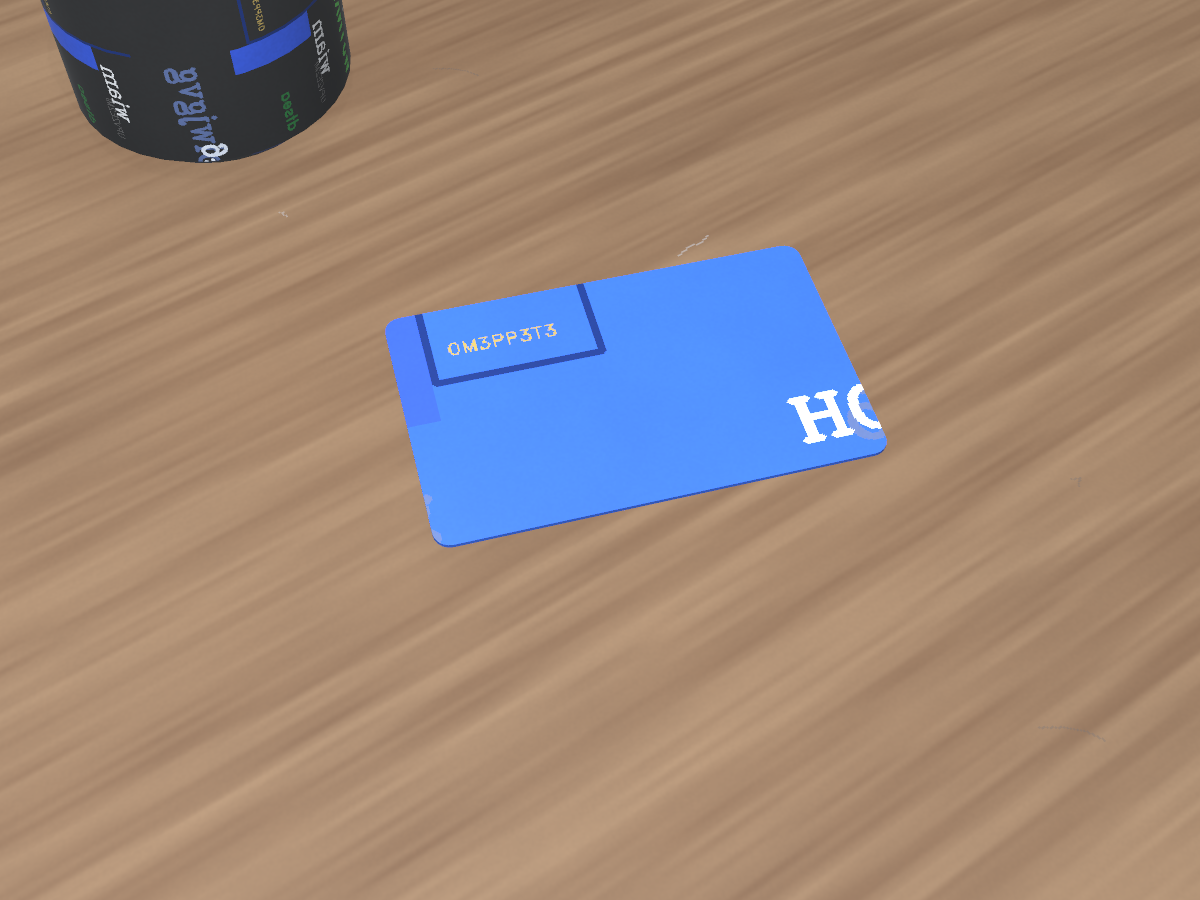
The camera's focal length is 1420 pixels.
what's the real distance the spot at pixel (170, 125) to the spot at pixel (121, 203)
A rough figure will do.
~2 cm
Measured from the camera, is the spot at pixel (678, 121) farther than the spot at pixel (640, 449)? Write 1 for yes and 0 for no.
1
How far from the camera would you say the spot at pixel (754, 438) is? A rough figure will do.
~26 cm
How far into the scene is the card @ (625, 394), counting from the camera? A rough figure will do.
~27 cm
What's the distance from my viewpoint to the spot at pixel (170, 125)? A rough figure will do.
~29 cm
Any idea how far the spot at pixel (419, 340) is from the card @ (625, 394)? A rough figure will do.
~4 cm
From this vantage point, how far off is the spot at pixel (419, 340)? A rough figure will do.
~28 cm
Depth comparison between the spot at pixel (121, 203) and the spot at pixel (1050, 606): which is farther?
The spot at pixel (121, 203)
